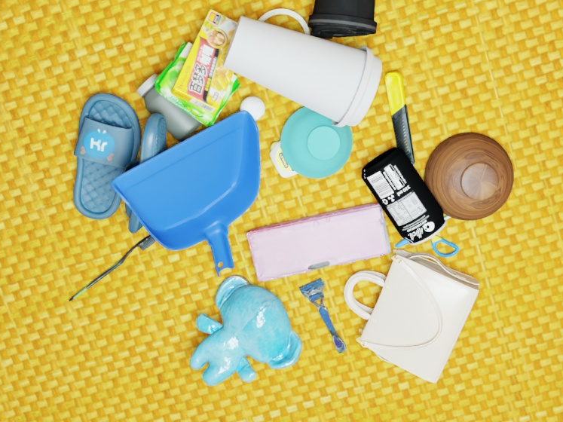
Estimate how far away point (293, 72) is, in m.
0.989
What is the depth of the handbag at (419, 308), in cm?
115.7
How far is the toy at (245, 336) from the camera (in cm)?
115.5
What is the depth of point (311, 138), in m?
1.090
